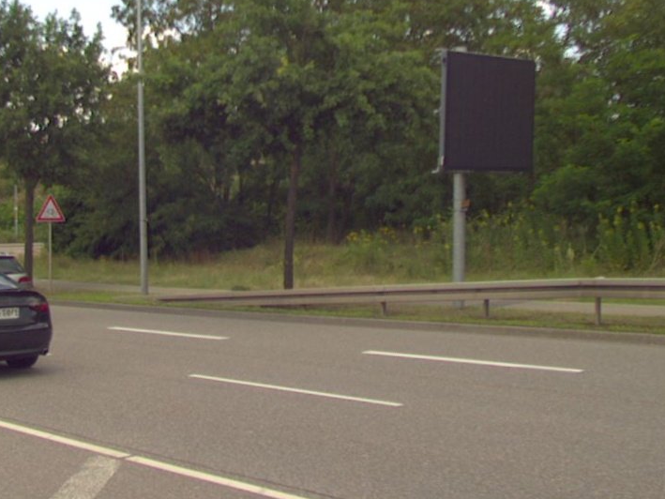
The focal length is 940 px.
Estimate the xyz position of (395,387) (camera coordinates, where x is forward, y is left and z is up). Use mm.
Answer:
(10214, -633, -1428)

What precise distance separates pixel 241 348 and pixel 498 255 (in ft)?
45.0

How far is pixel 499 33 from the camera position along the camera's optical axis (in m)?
29.7

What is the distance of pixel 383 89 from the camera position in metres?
18.9

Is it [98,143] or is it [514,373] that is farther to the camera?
[98,143]

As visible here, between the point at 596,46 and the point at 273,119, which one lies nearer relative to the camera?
the point at 273,119

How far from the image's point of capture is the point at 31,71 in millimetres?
26459

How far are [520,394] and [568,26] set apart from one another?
2060cm

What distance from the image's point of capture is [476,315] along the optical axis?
17.5m

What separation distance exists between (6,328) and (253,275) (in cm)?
2155

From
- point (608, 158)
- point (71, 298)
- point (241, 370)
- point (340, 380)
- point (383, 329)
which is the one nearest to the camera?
point (71, 298)

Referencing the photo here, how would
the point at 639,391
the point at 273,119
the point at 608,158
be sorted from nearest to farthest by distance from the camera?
1. the point at 639,391
2. the point at 273,119
3. the point at 608,158

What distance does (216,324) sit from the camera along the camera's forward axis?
18.3 m

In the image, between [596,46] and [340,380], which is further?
[596,46]

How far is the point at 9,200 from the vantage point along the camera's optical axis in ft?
247

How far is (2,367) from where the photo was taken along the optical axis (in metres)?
8.72

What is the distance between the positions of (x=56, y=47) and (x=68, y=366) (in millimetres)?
18796

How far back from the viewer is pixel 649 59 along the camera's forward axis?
2480 cm

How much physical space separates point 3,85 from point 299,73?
11.7m

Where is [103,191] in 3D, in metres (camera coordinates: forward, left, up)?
(36.55, 9.19, 2.23)

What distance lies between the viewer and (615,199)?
2538cm

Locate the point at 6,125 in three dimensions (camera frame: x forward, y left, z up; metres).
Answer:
(24.99, 9.08, 3.38)

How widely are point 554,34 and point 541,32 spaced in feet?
7.88
